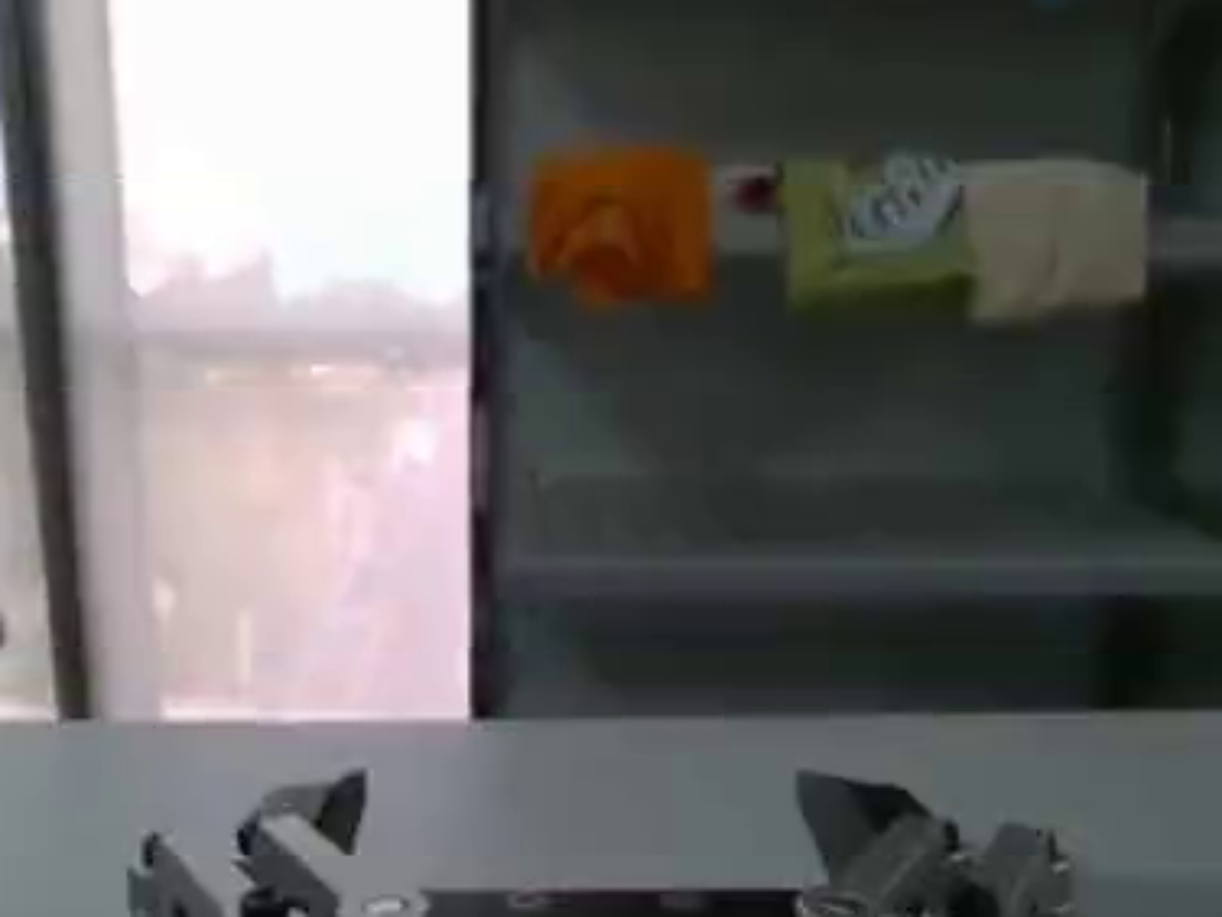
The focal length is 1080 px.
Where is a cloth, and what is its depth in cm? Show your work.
Location: (622, 203)
Endpoints: (531, 227), (710, 227)
Apparent size = 710 - 531 = 179 px
Real size ~ 18.0 cm
Depth = focal length * real size / apparent size = 1080 * 18.0 / 179 = 108.6 cm
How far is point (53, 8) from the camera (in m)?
1.582
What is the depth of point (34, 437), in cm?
170.4
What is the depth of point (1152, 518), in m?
1.369
